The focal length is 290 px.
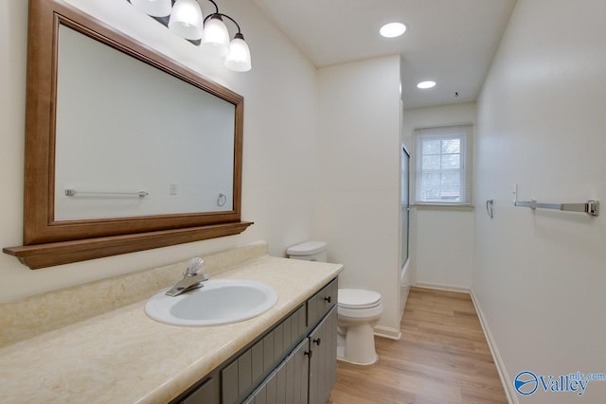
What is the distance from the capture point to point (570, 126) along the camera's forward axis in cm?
103

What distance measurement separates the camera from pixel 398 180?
2.46m

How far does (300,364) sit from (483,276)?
241 cm

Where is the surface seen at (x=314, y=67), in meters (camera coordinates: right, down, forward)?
(0.11, -1.27, 2.70)

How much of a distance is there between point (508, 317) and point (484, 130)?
189cm

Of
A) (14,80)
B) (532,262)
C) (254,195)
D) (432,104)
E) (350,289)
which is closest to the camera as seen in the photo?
(14,80)

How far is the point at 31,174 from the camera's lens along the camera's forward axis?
824 mm

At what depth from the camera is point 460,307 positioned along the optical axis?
10.6ft

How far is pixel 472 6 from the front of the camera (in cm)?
181

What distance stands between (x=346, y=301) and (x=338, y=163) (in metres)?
1.23

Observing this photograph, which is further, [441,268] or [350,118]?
[441,268]

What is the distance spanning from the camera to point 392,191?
2.47 meters

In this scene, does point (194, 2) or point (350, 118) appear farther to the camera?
point (350, 118)

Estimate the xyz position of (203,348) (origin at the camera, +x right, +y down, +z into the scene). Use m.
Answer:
(-0.26, 0.39, 0.76)

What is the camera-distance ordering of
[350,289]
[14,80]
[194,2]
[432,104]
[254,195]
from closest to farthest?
1. [14,80]
2. [194,2]
3. [254,195]
4. [350,289]
5. [432,104]

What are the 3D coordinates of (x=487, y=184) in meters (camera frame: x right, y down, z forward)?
(1.74, -0.16, 2.71)

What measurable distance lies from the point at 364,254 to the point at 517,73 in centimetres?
169

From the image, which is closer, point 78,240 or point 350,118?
point 78,240

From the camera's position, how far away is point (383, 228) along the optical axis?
2518 mm

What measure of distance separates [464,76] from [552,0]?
1.75 meters

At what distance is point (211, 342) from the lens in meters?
0.79

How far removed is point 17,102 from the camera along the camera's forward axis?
0.81 meters

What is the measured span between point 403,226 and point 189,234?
249 cm
